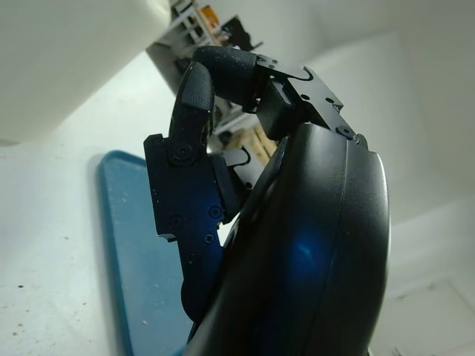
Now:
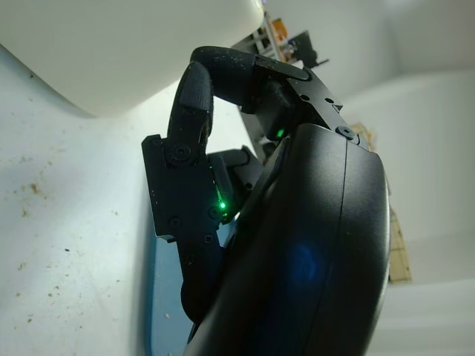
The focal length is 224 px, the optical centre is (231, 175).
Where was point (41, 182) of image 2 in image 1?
out of view
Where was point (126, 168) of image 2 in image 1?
[68, 191]
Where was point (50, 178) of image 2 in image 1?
out of view
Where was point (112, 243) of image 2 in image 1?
[69, 269]
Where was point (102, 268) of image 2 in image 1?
[63, 295]
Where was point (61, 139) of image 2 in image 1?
out of view
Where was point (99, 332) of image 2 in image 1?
out of view
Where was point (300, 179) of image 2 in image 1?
on the gripper
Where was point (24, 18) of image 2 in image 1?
out of view
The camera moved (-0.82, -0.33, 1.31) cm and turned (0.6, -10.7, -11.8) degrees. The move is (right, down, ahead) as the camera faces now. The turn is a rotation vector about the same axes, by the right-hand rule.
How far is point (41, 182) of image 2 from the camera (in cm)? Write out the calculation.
Match in image 1: out of view, so can't triangulate
Depth ≈ 13.6 cm
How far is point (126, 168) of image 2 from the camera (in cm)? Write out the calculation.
Match in image 1: (68, 191)
Lens distortion: small
Without the rotation = (68, 191) rotated by (-0.6, 10.7, 11.8) degrees = (125, 165)
Parallax in y = 165 - 168 = -3 px, too small to triangulate
Depth ≈ 18.9 cm
